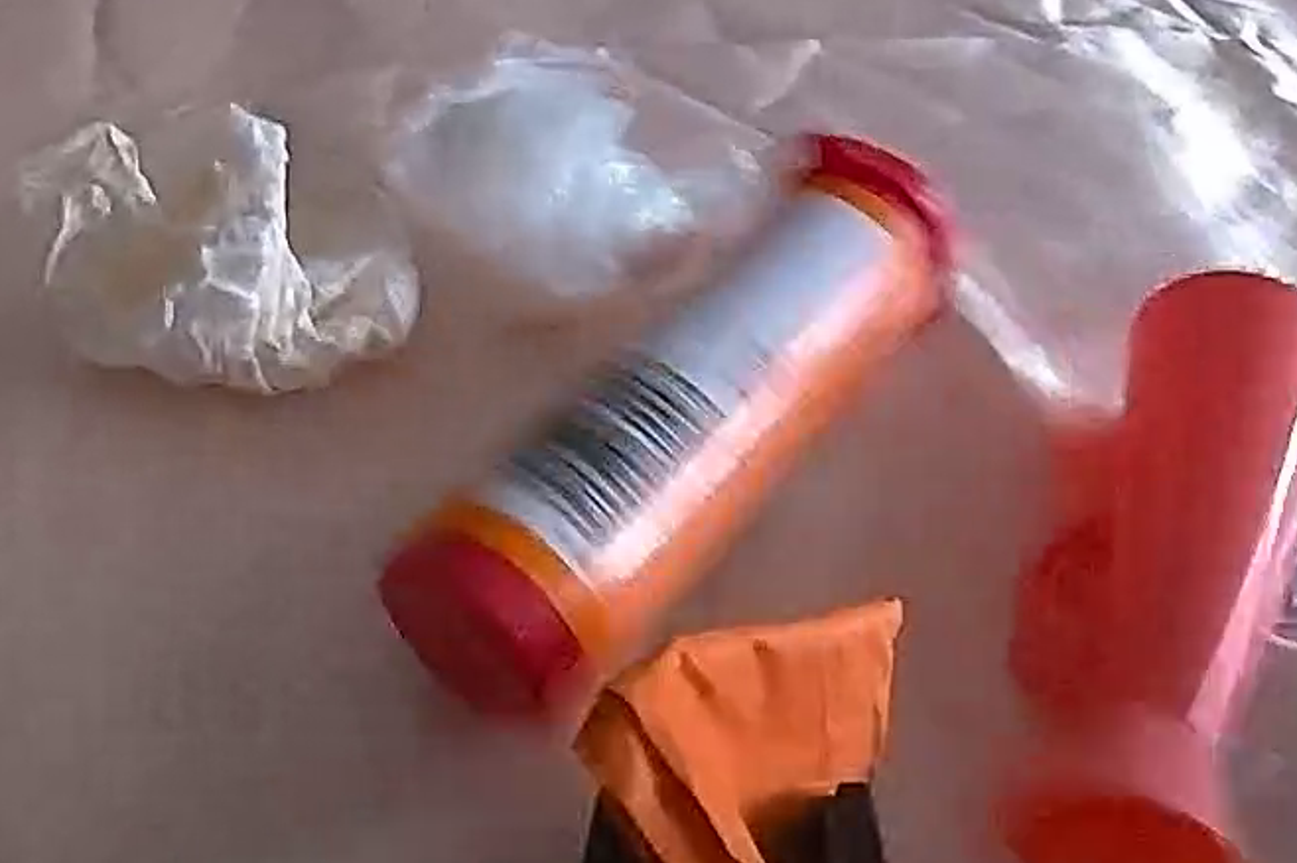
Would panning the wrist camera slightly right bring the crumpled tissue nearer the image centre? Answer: no
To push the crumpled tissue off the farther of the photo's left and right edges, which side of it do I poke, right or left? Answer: left
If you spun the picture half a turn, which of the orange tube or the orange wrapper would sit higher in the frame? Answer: the orange wrapper
